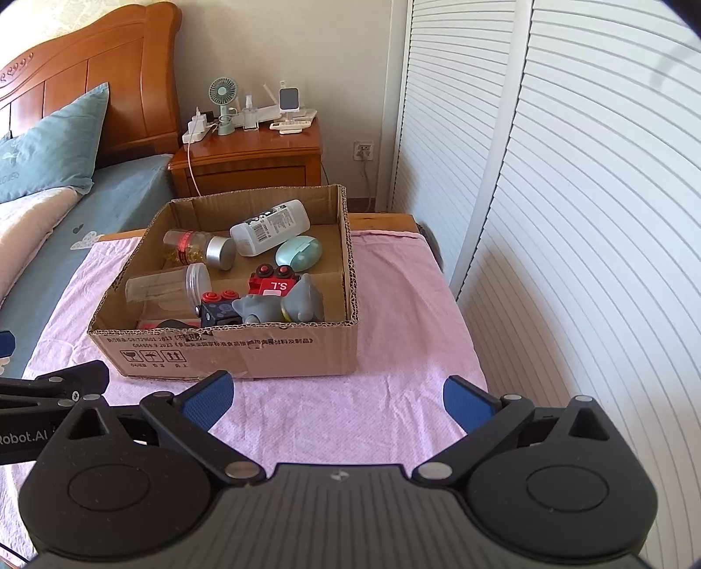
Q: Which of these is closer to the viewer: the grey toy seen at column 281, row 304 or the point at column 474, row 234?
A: grey toy seen at column 281, row 304
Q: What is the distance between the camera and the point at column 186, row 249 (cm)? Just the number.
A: 35.4
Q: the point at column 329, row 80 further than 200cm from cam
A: No.
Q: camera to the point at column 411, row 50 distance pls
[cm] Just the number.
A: 87.9
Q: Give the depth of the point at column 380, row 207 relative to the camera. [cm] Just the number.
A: 146.3
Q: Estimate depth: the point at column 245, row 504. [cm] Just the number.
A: 4.6
